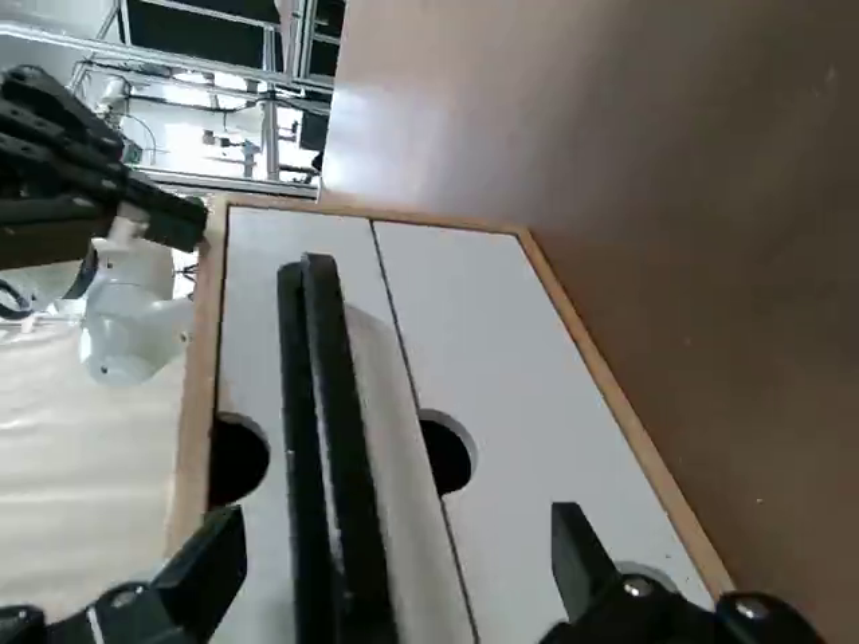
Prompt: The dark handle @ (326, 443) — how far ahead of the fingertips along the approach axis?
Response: 0.4 inches

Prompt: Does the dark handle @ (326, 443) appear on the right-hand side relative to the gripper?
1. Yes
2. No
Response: 2

